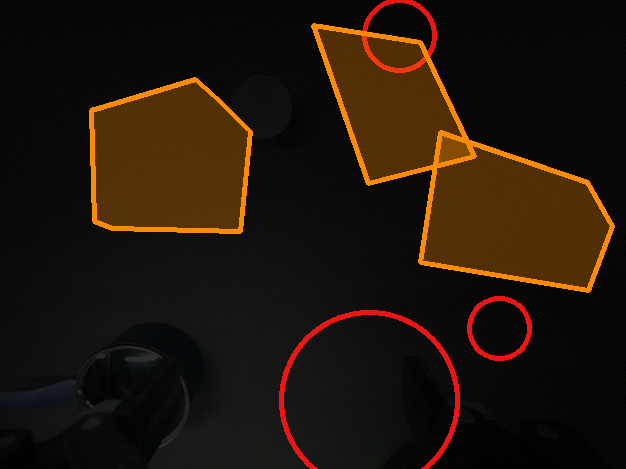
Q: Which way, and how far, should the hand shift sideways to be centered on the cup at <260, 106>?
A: Left by 64 mm
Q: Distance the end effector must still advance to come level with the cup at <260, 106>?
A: 356 mm
